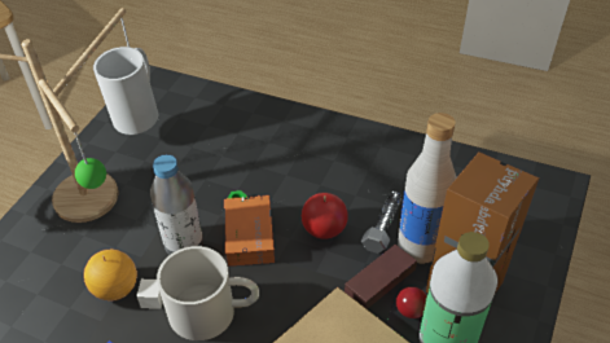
Could you figure out which of the box near [249, 231] and the bottle near [457, 302] is farther away?
box
Judging from the image, how far is the box near [249, 231] from the bottle near [457, 302] (millimetres)? Digits only.
323
Work out whether the point at [399, 267] or the point at [154, 57] is the more distant one.
point at [154, 57]
The point at [174, 163] is less than 370 mm from camera, true? Answer yes or no.
No
